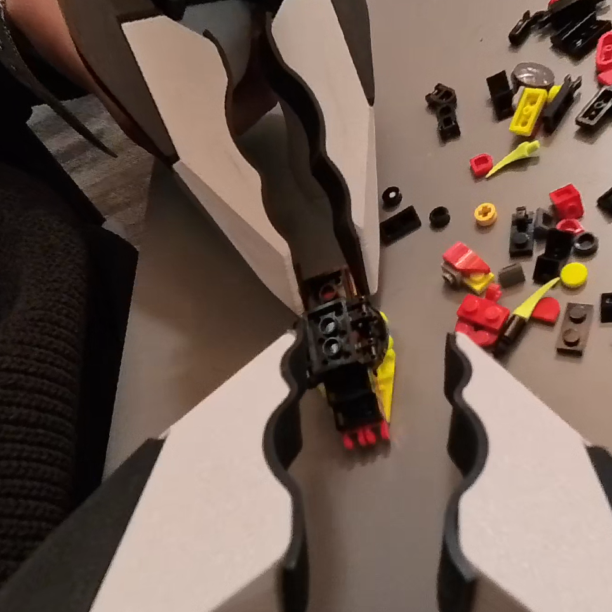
Camera-wise, the spot at [197, 291] or the spot at [395, 369], which is closer? Answer: The spot at [395, 369].
So how far away from us is the spot at [404, 595] in this picture? Answer: 13.9 centimetres.
So which is further, the spot at [247, 591] or the spot at [426, 172]? Answer: The spot at [426, 172].
For this image, determine the depth of the spot at [390, 296]. Answer: 19.4 centimetres.
